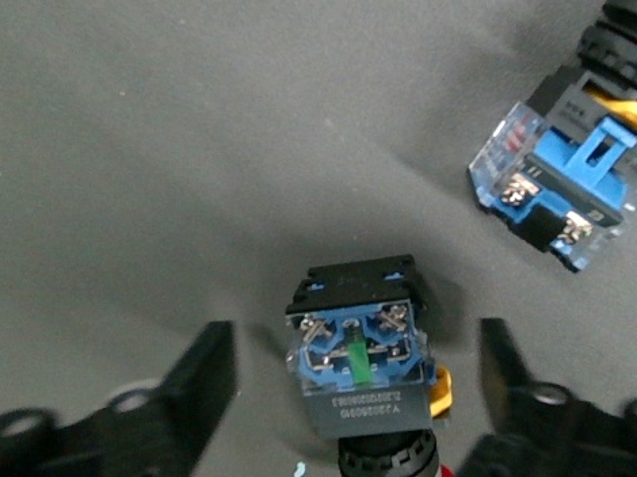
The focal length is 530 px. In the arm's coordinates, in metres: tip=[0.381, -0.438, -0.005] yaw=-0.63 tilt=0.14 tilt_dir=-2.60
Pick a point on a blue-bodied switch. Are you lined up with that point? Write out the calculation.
Blue-bodied switch: at (358, 348)
Where the gripper would land: (358, 362)
Offset right in the picture ~ 0.004 m
Offset up in the picture ~ 0.020 m
Picture right, in the arm's axes = (cos(yaw), sin(yaw)) = (cos(-0.63), sin(-0.63)) = (0.808, -0.589)
Picture up, in the arm's axes = (-sin(yaw), cos(yaw)) = (0.589, 0.808)
Move = offset right * picture right + offset up * picture up = 0.004 * (0.808, -0.589) + 0.020 * (0.589, 0.808) = (0.015, 0.014) m
Goal = tip + move = (0.381, -0.438) + (0.015, 0.014) = (0.396, -0.424) m
Length of the move = sqrt(0.015**2 + 0.014**2) = 0.021 m
Lined up (within 0.02 m)? 0.021 >= 0.02, so no
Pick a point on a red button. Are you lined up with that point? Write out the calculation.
Red button: at (630, 90)
Where the gripper would land: (358, 362)
Offset right in the picture ~ 0.066 m
Offset up in the picture ~ 0.086 m
Picture right, in the arm's axes = (cos(yaw), sin(yaw)) = (cos(-0.63), sin(-0.63)) = (0.808, -0.589)
Picture up, in the arm's axes = (-sin(yaw), cos(yaw)) = (0.589, 0.808)
Move = offset right * picture right + offset up * picture up = 0.066 * (0.808, -0.589) + 0.086 * (0.589, 0.808) = (0.104, 0.031) m
Goal = tip + move = (0.381, -0.438) + (0.104, 0.031) = (0.485, -0.407) m
Length of the move = sqrt(0.104**2 + 0.031**2) = 0.109 m
Lined up (within 0.02 m)? 0.109 >= 0.02, so no
